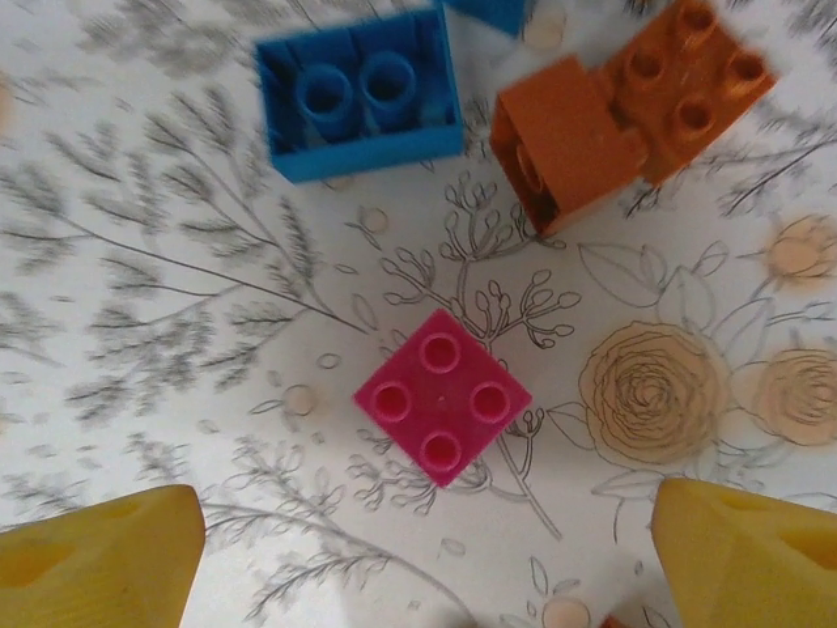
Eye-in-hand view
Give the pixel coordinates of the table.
(198,329)
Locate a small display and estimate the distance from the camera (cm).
I can't find the small display in this picture.
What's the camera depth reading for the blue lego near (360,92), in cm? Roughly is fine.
13 centimetres.
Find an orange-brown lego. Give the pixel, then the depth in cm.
(628,110), 12 centimetres
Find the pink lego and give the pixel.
(444,397)
